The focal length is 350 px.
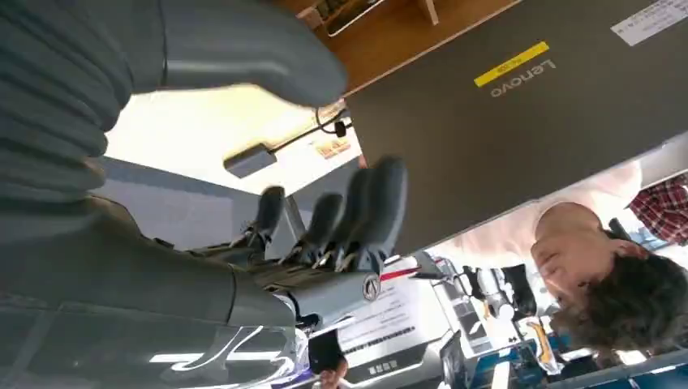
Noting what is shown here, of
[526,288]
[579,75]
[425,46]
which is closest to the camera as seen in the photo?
[425,46]

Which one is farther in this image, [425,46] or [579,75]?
[579,75]

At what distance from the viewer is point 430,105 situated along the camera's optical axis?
0.387 meters

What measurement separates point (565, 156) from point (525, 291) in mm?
1853

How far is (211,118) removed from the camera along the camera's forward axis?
1.406 ft

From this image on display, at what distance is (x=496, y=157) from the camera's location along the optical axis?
32.8 cm

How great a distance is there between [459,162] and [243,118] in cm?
27.6

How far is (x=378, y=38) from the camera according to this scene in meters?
0.243

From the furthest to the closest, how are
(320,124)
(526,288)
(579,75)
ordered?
(526,288) → (320,124) → (579,75)

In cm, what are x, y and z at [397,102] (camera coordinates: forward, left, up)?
(41.2, -6.2, 11.1)

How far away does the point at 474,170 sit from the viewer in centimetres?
33.5

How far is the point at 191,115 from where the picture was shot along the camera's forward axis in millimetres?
407

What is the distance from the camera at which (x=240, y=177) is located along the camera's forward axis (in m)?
0.565

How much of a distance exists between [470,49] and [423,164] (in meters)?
0.148

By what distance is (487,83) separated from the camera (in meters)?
0.364

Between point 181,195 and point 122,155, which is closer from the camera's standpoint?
point 122,155

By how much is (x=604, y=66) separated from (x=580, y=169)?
0.346ft

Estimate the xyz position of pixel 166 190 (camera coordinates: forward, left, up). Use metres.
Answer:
(1.962, 0.998, 0.039)

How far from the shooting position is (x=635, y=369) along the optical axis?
3.322 m

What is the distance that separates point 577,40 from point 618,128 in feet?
0.347

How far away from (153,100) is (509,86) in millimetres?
363

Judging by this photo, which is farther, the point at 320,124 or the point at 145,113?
the point at 320,124

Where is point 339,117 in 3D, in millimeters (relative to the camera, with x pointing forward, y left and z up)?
(522, 7, 119)
